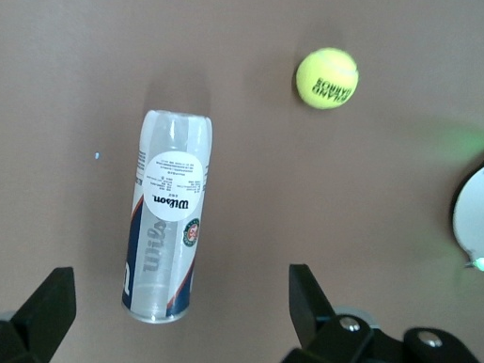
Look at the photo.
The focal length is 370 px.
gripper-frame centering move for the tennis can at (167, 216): Left: 25 mm, down: 40 mm.
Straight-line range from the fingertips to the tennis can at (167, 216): 198 mm.
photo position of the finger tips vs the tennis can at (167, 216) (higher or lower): Lower.
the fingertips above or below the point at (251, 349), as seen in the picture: Above.
